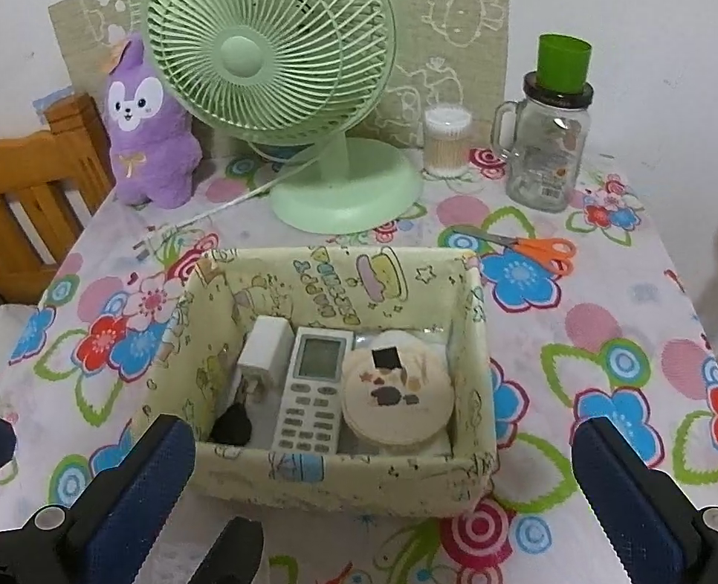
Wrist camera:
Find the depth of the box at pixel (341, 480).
21.2 centimetres
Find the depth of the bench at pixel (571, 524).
25.3 centimetres
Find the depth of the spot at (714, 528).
5.5 centimetres
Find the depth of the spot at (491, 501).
27.4 centimetres
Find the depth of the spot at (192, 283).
30.0 centimetres
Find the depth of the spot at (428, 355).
30.9 centimetres
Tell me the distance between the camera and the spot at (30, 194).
62.4 centimetres
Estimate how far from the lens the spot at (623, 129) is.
52.4 centimetres
